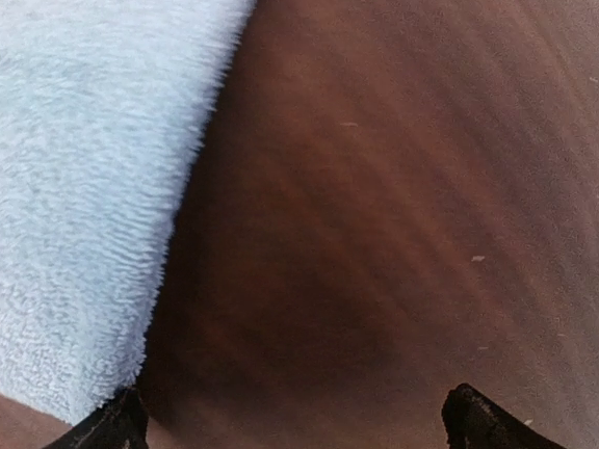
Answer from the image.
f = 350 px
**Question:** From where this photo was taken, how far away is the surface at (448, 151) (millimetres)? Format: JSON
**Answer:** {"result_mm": 110}

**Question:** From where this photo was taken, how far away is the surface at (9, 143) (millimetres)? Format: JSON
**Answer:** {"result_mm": 71}

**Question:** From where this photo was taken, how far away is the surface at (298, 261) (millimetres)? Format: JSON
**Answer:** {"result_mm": 102}

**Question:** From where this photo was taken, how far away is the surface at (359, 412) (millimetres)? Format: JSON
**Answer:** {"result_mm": 112}

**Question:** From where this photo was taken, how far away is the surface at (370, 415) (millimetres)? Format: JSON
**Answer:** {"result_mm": 114}

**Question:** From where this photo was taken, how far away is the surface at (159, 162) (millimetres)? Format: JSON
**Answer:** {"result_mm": 83}

